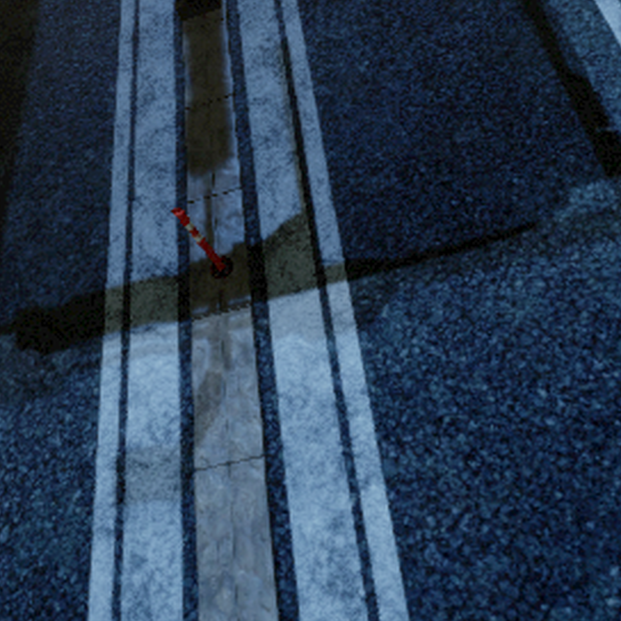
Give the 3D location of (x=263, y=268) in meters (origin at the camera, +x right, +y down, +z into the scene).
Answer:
(-0.42, -0.41, 6.42)

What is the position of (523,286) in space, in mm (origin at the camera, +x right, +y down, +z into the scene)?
(1605, -226, 5662)

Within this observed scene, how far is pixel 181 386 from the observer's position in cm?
615

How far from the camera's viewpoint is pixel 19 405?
21.3 ft

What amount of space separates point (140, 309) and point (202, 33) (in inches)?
136

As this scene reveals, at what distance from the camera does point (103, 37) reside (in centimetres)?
846

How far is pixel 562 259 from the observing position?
5.67 m

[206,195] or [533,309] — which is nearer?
[533,309]

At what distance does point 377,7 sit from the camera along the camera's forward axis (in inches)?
290

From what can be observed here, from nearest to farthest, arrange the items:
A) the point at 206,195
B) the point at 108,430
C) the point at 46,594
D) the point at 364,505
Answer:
the point at 364,505 → the point at 46,594 → the point at 108,430 → the point at 206,195

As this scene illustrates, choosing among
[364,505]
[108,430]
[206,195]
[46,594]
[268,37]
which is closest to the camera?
[364,505]

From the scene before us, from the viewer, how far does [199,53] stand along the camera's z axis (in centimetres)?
780

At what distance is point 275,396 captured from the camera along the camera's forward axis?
5890 mm

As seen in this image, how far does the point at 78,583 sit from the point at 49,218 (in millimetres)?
3493

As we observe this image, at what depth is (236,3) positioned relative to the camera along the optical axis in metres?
8.09

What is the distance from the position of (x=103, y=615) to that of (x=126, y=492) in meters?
0.81

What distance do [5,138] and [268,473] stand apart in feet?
16.9

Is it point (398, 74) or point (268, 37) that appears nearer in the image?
point (398, 74)

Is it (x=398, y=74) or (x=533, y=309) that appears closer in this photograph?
(x=533, y=309)

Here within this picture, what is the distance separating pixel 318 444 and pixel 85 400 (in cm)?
208

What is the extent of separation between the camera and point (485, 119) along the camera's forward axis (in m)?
6.39

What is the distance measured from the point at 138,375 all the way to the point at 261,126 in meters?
2.69

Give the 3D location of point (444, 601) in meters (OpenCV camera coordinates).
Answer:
(0.81, 1.73, 4.98)
